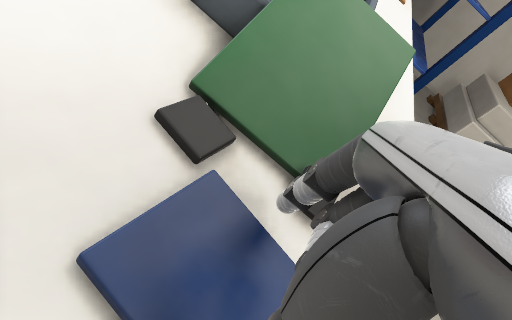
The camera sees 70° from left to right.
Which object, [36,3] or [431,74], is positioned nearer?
[36,3]

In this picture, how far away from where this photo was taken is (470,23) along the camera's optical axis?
12.997 ft

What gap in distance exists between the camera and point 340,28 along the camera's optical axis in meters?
0.315

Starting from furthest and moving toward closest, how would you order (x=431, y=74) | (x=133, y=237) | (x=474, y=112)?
(x=474, y=112)
(x=431, y=74)
(x=133, y=237)

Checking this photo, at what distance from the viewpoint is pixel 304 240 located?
23.3cm

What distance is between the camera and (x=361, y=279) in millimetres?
80

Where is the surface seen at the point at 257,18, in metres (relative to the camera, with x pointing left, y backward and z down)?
(-0.001, -0.283, -0.110)

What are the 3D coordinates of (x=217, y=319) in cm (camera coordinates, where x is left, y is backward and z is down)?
(1.7, -16.0, 7.0)

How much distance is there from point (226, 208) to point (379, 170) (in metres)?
0.110

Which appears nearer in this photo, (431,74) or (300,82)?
(300,82)

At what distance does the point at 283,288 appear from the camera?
191 mm

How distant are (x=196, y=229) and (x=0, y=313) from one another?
0.083 m

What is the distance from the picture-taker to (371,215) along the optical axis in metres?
0.085

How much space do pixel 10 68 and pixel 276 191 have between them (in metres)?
0.165

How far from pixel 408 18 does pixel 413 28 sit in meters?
2.816

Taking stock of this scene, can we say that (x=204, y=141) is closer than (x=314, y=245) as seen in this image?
No

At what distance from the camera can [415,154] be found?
0.095 m

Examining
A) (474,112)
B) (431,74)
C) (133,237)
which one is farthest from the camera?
(474,112)

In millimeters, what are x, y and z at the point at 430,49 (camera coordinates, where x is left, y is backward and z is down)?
(-2036, -4229, -1289)

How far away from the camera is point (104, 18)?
0.801 feet

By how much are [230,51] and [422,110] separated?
12.943ft

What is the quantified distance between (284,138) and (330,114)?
0.048 m

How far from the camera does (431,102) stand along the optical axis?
4.057 m
